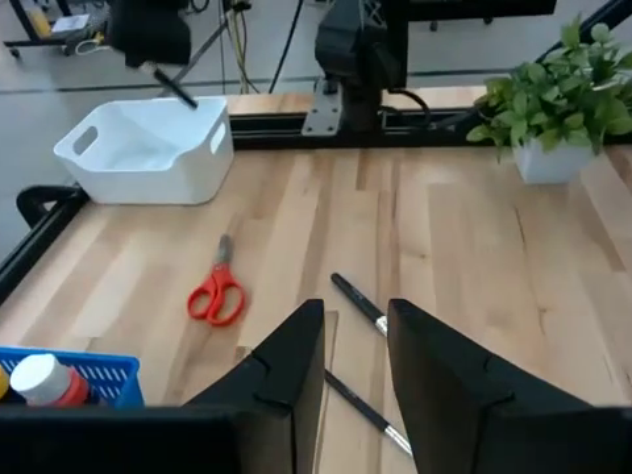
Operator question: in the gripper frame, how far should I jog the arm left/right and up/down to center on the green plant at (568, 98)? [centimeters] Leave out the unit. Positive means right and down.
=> 23.2, -4.6
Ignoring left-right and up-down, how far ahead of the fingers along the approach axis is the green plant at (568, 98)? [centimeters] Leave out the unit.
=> 34.0
